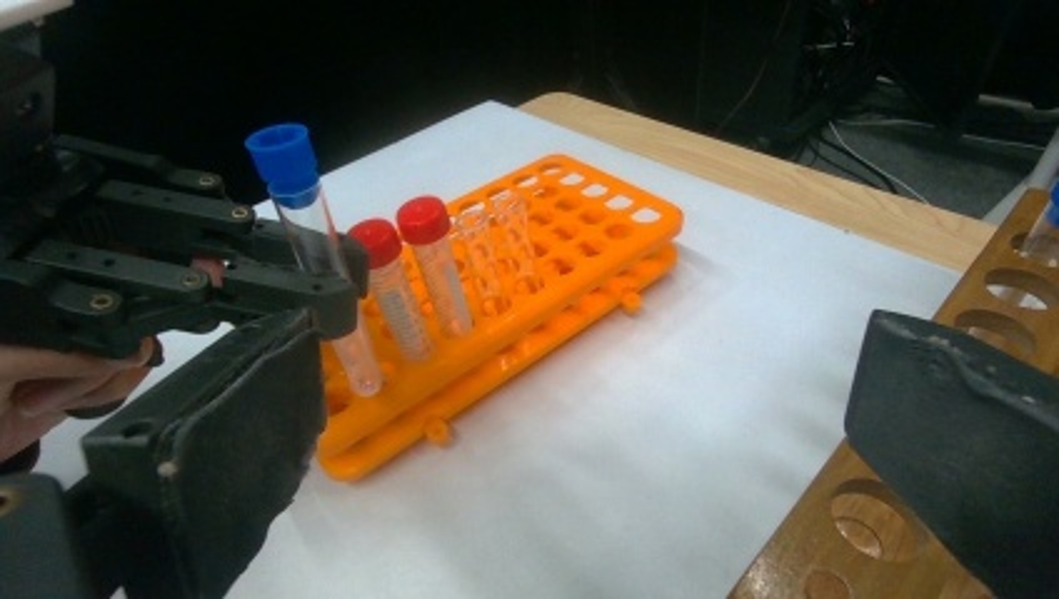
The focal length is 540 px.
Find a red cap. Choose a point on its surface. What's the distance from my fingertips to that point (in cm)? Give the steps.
Where the fingertips would meet: at (571, 330), depth ≈ 11.2 cm
Red cap: at (425, 223), depth ≈ 21.7 cm
Ahead = object depth - fingertip depth = 21.7 - 11.2 = 10.5 cm
Right of the fingertips ≈ -5.0 cm
Down from the fingertips ≈ -3.7 cm
Distance = sqrt(ahead^2 + right^2 + down^2) = sqrt(10.5^2 + (-5.0)^2 + (-3.7)^2) = 12.2 cm
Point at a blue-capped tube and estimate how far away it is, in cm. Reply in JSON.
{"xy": [280, 148], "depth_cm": 15.6}
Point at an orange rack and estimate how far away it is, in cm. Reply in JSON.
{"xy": [600, 225], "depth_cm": 32.2}
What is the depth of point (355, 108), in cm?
109.6
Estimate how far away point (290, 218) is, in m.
0.168
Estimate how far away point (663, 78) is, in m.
1.511
